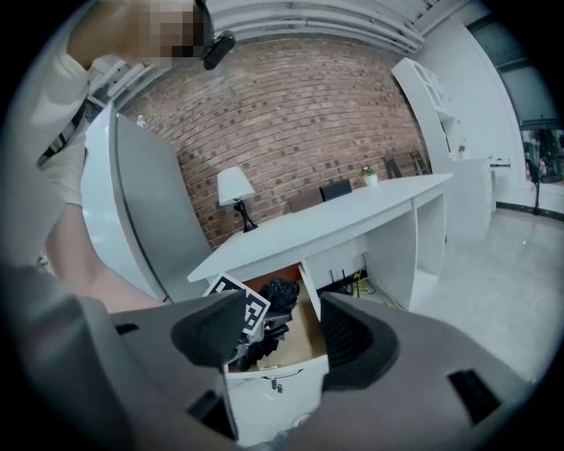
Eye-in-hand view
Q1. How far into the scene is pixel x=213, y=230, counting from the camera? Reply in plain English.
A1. The camera is 87.5 cm from pixel x=213, y=230.

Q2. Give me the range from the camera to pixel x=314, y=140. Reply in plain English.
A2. Estimated at 83.6 cm.

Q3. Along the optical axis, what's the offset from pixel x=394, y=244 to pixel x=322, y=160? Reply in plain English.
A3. 26.9 cm.

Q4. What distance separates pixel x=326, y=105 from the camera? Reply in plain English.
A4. Pixel x=326, y=105 sits about 79.2 cm away.

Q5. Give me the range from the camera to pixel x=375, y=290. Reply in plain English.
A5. 85.6 cm from the camera.

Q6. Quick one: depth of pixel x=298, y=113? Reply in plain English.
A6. That's 78.7 cm.

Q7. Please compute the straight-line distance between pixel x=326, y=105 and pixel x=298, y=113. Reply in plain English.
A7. The distance is about 25.4 cm.

